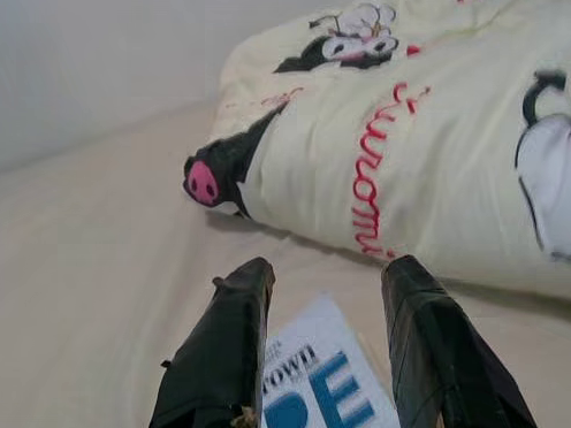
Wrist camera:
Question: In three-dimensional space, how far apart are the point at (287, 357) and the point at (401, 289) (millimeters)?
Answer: about 189 mm

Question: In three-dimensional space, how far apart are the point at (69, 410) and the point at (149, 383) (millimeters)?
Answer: about 67 mm

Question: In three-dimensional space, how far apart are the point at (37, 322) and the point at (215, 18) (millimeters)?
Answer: about 613 mm

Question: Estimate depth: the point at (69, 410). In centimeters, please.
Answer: about 33.7 cm

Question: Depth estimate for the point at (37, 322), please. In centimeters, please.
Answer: about 46.1 cm

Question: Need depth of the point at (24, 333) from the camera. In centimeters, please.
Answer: about 45.0 cm

